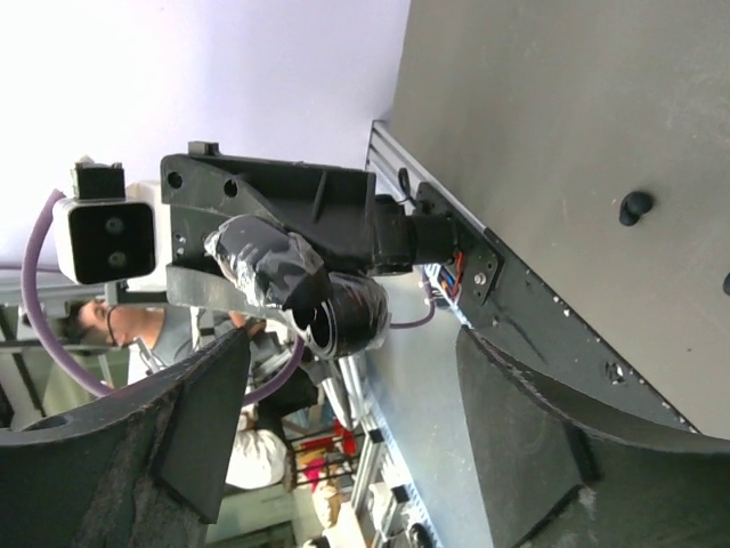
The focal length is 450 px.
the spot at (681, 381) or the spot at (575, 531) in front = spot at (575, 531)
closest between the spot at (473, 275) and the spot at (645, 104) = spot at (645, 104)
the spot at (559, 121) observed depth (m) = 0.40
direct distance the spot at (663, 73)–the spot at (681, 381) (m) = 0.22
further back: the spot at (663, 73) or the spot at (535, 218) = spot at (535, 218)
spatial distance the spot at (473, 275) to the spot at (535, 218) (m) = 0.11
